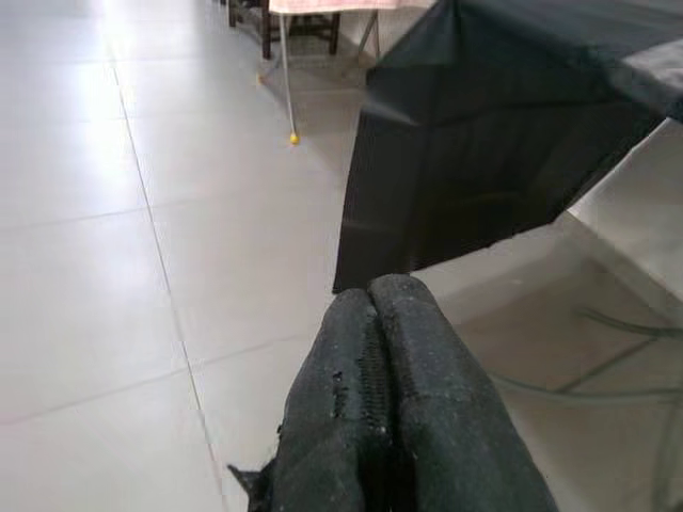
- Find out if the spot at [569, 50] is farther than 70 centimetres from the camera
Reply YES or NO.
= NO
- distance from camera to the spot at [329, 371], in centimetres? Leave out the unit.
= 6.7
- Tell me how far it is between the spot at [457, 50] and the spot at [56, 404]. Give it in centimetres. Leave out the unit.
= 87.4
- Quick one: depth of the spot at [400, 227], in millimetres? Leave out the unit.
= 642
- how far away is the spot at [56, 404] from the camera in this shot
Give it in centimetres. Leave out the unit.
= 78.7
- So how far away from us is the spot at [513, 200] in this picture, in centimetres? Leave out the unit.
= 82.3
